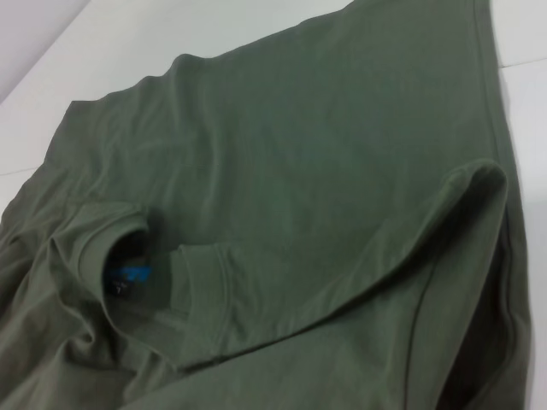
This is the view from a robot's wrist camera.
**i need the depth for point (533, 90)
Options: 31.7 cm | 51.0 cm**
31.7 cm

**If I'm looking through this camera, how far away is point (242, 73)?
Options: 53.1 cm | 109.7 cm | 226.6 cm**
53.1 cm

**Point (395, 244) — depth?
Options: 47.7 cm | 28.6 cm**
28.6 cm

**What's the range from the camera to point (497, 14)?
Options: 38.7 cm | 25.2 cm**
38.7 cm

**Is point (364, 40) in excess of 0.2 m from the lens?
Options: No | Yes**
Yes

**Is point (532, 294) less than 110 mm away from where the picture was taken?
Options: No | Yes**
No

